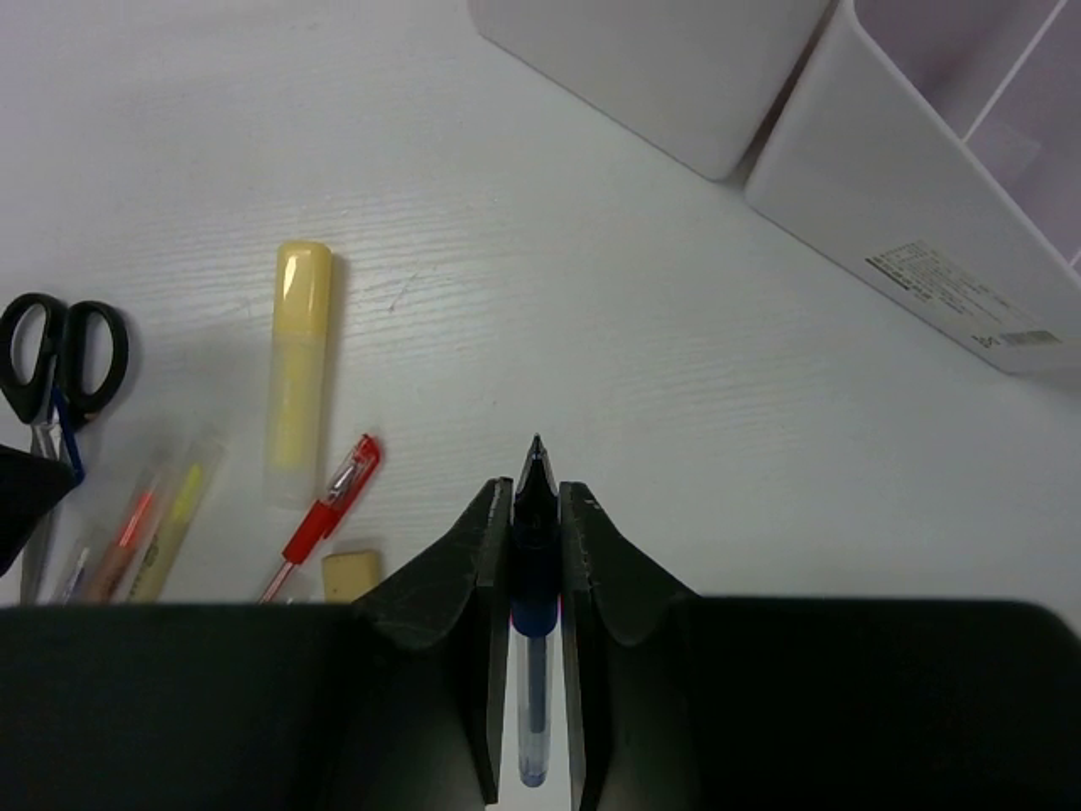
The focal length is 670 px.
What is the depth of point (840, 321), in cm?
28.5
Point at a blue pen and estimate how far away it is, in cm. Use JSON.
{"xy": [534, 531], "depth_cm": 12.5}
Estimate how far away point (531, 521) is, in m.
0.126
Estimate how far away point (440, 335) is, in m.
0.300
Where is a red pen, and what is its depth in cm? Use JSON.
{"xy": [355, 473], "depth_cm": 29.4}
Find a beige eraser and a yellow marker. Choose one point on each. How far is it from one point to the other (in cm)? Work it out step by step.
Beige eraser: at (350, 575), depth ≈ 28.6 cm
Yellow marker: at (301, 286), depth ≈ 29.0 cm
Offset in the image plane ≈ 12.7 cm
Depth offset = 29.0 - 28.6 = 0.4 cm
Distance = sqrt(offset in the image plane^2 + depth offset^2) = sqrt(12.7^2 + 0.4^2) = 12.7 cm
